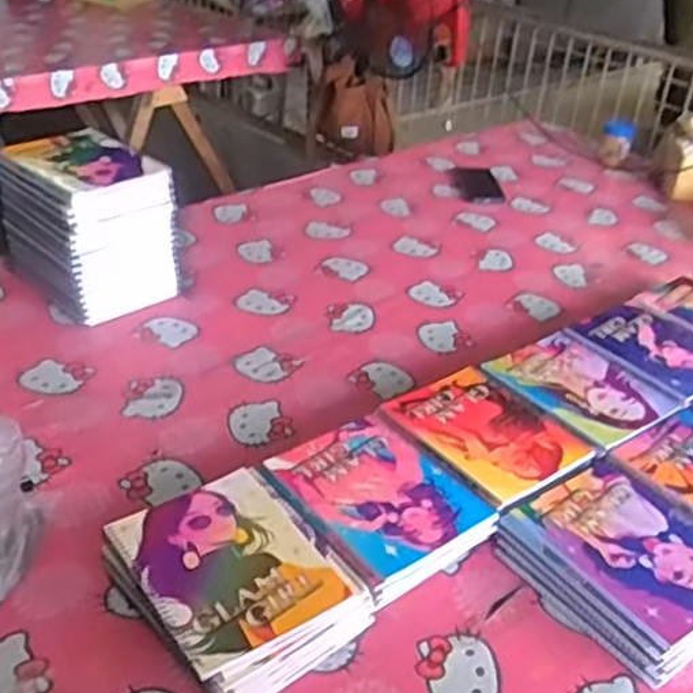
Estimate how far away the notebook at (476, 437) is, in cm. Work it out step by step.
Opposite edges: (382, 408), (595, 452)
Actual size ≈ 24.1 cm
Size in pixels = sqrt((595 - 382)^2 + (452 - 408)^2) = 217 px
Focal length ≈ 850 px
Depth = focal length * actual size / size in pixels = 850 * 24.1 / 217 = 94.4 cm
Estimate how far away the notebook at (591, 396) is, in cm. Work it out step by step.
Opposite edges: (482, 364), (678, 406)
Actual size ≈ 24.5 cm
Size in pixels = sqrt((678 - 482)^2 + (406 - 364)^2) = 200 px
Depth = focal length * actual size / size in pixels = 850 * 24.5 / 200 = 104.1 cm
